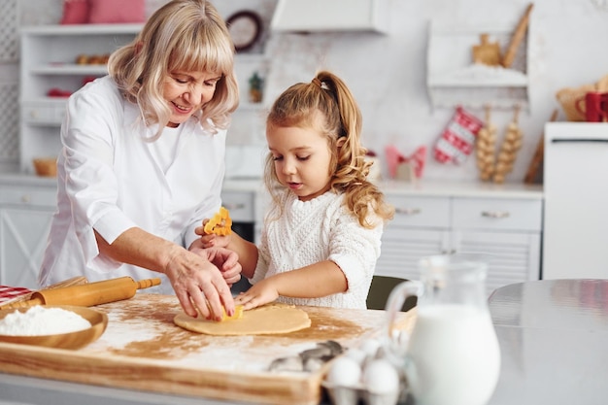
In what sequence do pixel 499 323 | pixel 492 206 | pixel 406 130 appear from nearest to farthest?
pixel 499 323
pixel 492 206
pixel 406 130

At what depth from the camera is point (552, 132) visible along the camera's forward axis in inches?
151

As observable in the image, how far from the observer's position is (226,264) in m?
1.84

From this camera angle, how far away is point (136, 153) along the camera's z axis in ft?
7.15

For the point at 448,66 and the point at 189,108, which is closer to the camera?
the point at 189,108

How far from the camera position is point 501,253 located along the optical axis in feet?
12.8

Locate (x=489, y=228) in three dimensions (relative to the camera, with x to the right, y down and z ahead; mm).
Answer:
(883, 124, 3912)

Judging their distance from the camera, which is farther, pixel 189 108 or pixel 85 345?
pixel 189 108

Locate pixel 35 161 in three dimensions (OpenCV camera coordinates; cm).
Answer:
(-158, -24, 485)

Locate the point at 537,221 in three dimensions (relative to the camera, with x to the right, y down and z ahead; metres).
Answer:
(1.09, 0.09, 3.85)

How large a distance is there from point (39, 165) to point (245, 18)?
1488 millimetres

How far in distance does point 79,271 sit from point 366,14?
2580 millimetres

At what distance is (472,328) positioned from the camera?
1.06 m

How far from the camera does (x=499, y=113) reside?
4.45 metres

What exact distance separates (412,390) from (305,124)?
822 millimetres

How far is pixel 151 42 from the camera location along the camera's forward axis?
6.66 feet

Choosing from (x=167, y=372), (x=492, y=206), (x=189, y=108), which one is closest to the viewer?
(x=167, y=372)

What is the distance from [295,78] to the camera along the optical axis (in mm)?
4809

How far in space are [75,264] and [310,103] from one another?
0.84 metres

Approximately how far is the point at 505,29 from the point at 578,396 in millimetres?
3432

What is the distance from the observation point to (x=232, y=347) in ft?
4.39

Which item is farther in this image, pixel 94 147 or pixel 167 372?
pixel 94 147

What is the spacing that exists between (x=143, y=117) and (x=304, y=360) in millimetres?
1088
